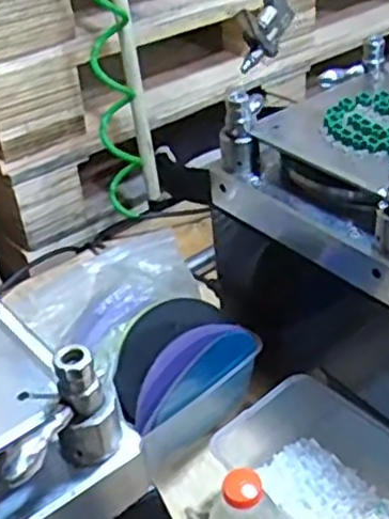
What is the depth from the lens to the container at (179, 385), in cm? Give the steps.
Opposite edges: (142, 446), (260, 341)
True size across the line of sight: about 14.3 cm
Size in the image = sqrt((260 - 142)^2 + (446 - 341)^2) = 158 px
Focal length: about 750 px
Depth = focal length * true size / size in the image = 750 * 14.3 / 158 = 67.9 cm
